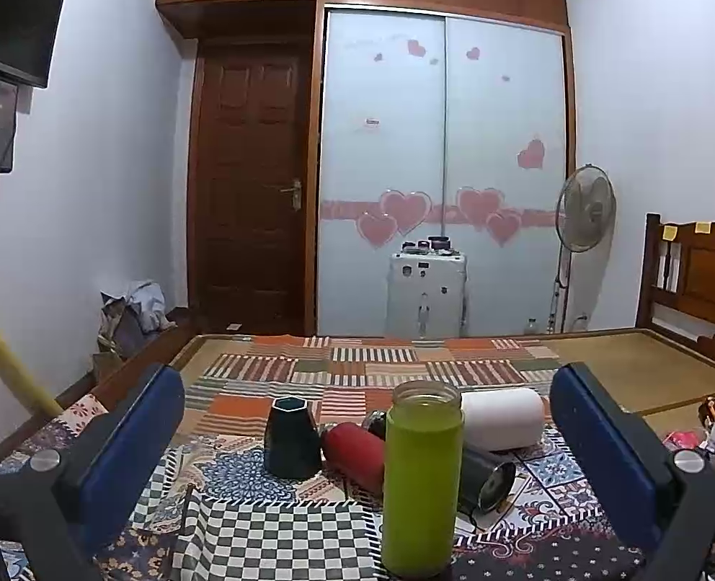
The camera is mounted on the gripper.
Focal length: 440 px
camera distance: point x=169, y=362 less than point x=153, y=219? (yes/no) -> yes
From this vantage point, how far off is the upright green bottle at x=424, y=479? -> approx. 1.0 ft
